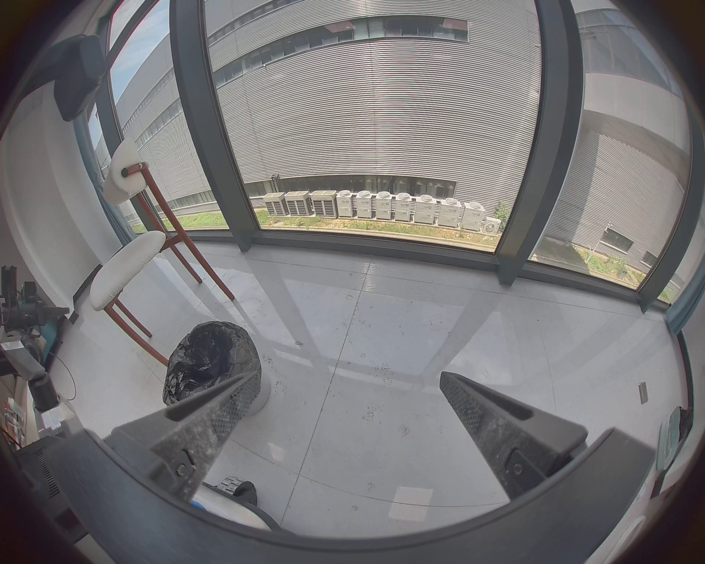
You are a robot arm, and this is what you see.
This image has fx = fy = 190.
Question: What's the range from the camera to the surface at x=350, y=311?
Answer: The camera is 28.3 inches from the surface at x=350, y=311.

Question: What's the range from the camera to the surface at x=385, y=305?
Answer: The camera is 28.5 inches from the surface at x=385, y=305.

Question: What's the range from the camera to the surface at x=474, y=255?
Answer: The camera is 31.5 inches from the surface at x=474, y=255.

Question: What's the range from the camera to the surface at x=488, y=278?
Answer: The camera is 30.1 inches from the surface at x=488, y=278.

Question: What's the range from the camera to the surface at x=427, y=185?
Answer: The camera is 28.9 inches from the surface at x=427, y=185.

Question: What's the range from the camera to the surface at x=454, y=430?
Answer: The camera is 16.2 inches from the surface at x=454, y=430.

